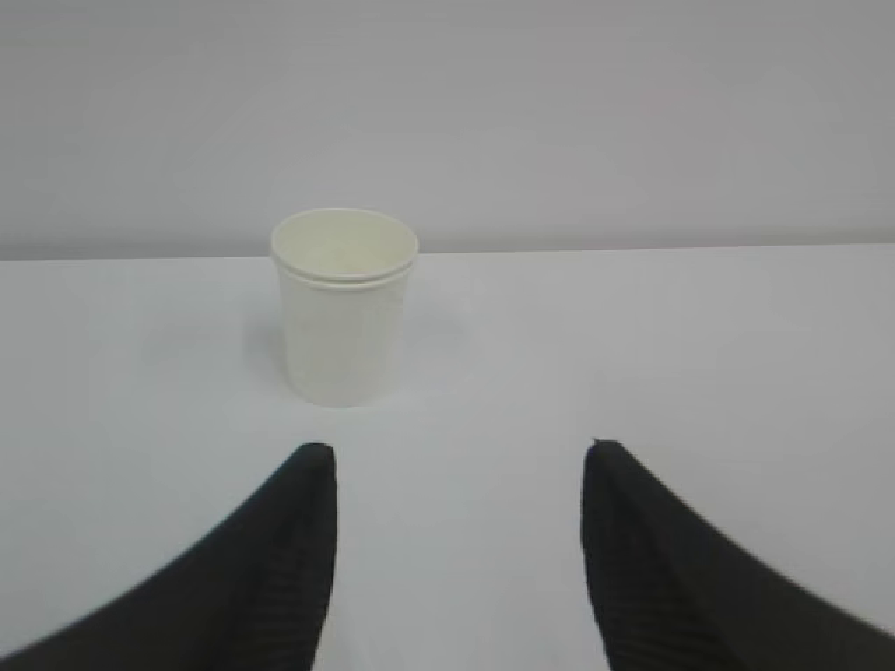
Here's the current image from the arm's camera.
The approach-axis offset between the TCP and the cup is 19.4 cm.
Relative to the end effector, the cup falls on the left.
